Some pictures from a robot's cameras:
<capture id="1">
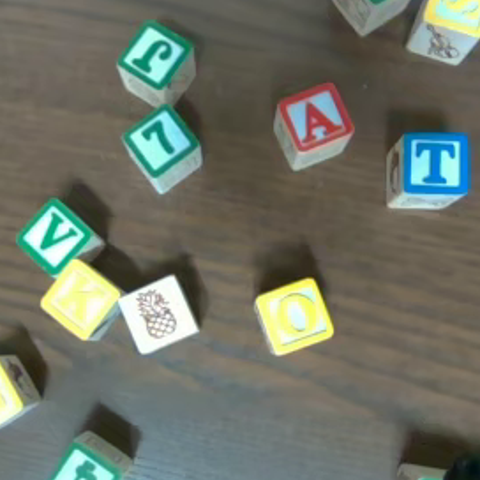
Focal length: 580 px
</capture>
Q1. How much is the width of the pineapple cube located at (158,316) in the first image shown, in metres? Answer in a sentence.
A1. A gripper closing on the pineapple cube located at (158,316) in the first image shown needs an opening of about 0.032 meters.

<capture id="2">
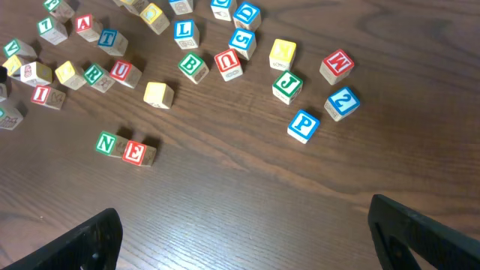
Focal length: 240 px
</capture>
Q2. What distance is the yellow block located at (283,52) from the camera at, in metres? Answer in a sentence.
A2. Along the camera's viewing axis, the yellow block located at (283,52) is 0.333 meters out.

